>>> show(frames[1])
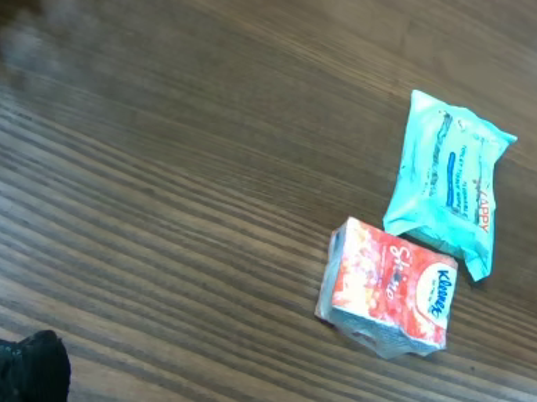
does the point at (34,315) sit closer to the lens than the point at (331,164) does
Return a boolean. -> True
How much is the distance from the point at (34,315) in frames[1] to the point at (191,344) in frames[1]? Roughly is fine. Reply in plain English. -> Approximately 71 mm.
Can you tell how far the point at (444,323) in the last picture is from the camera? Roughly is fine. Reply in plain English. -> That's 237 mm.
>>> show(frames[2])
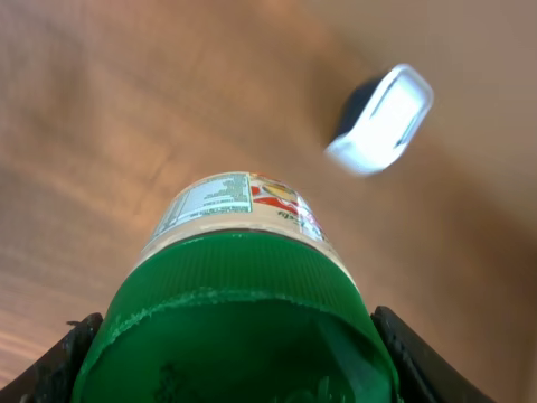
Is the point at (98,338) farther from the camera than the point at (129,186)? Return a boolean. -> False
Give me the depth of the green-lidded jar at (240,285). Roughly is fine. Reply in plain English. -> Close to 65 mm.
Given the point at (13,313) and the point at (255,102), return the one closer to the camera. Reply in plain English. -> Looks like the point at (13,313).
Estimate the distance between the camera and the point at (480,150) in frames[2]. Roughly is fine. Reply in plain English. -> 663 mm, roughly.
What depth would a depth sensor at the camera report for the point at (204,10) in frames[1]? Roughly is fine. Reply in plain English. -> Looks like 314 mm.
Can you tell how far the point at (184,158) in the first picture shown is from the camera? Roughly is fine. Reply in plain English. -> The camera is 265 mm from the point at (184,158) in the first picture shown.
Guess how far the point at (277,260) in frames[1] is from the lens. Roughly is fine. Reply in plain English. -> Around 255 mm.
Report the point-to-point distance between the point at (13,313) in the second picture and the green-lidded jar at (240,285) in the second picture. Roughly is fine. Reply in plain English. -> Straight line: 354 mm.
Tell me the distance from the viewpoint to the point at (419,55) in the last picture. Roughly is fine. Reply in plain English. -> Depth: 527 mm.
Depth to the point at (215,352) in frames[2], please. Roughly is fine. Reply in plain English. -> The depth is 64 mm.
